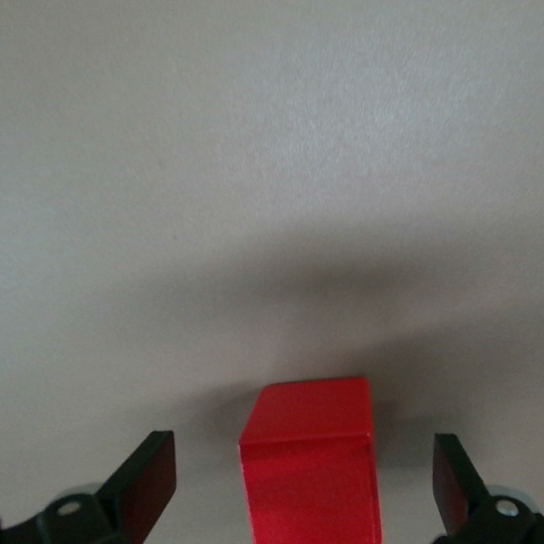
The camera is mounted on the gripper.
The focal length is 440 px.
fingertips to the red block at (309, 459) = 18 millimeters.
